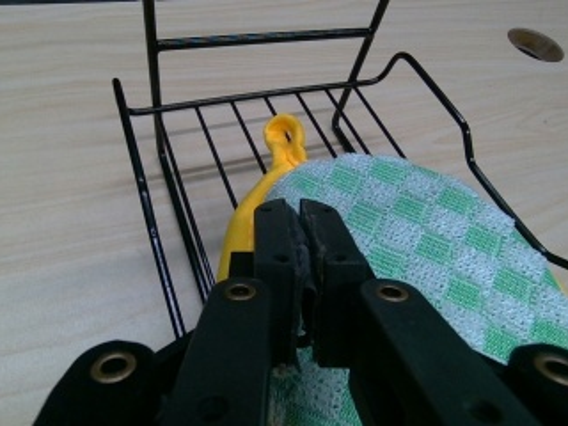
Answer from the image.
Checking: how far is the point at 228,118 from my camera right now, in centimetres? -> Estimated at 22.5 centimetres.
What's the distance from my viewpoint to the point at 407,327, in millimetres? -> I'd say 64 millimetres.
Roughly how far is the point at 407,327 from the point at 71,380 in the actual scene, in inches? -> Around 2.0 inches.
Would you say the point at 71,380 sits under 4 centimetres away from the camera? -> no
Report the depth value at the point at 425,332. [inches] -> Approximately 2.5 inches.
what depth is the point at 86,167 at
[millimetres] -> Looks like 186 millimetres.
